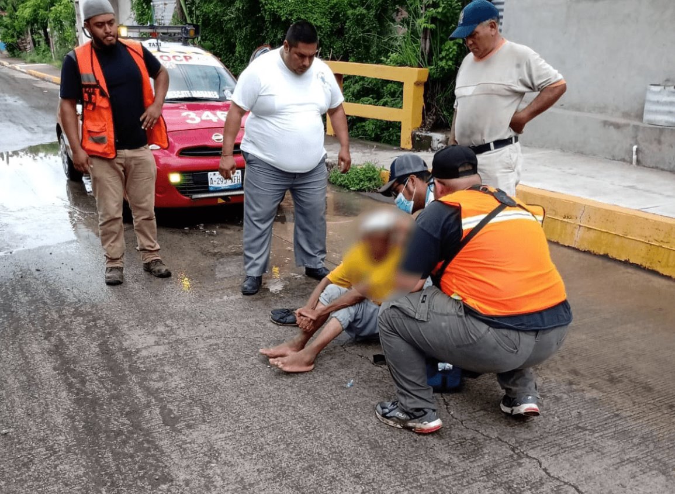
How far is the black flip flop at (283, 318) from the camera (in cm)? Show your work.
Opposite edges: (270, 317), (296, 317)
Actual span ≈ 16.8 cm
Span in pixels = 296 - 270 = 26 px
Focal length ≈ 670 px
Depth = focal length · actual span / span in pixels = 670 · 16.8 / 26 = 432.9 cm
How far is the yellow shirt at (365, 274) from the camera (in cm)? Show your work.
Opposite edges: (334, 268), (391, 293)
Actual span ≈ 27.9 cm
Span in pixels = √((391 - 334)² + (293 - 268)²) = 62 px
Depth = focal length · actual span / span in pixels = 670 · 27.9 / 62 = 301.5 cm
